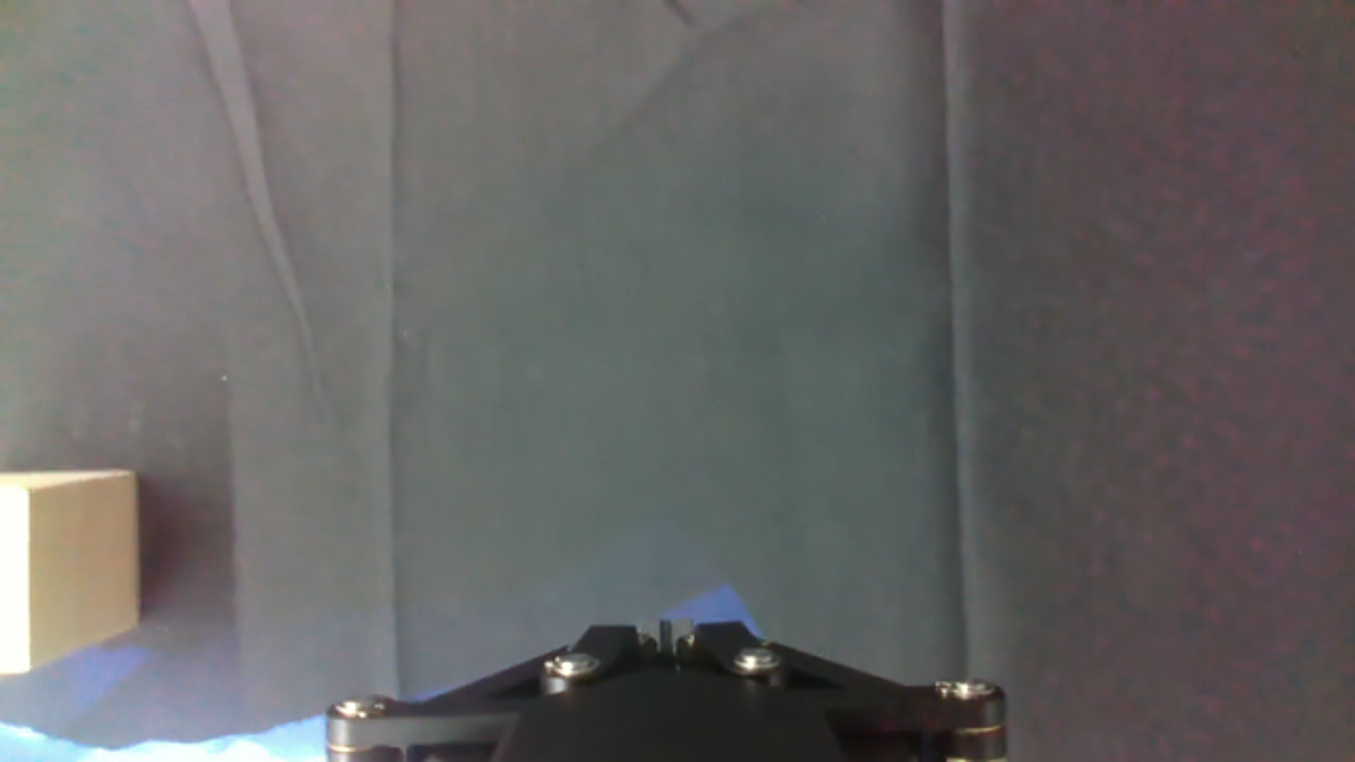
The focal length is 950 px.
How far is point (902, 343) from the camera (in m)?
0.35
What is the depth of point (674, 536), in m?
0.35
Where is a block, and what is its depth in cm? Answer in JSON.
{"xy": [68, 509], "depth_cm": 33.0}
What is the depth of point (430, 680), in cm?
35.5
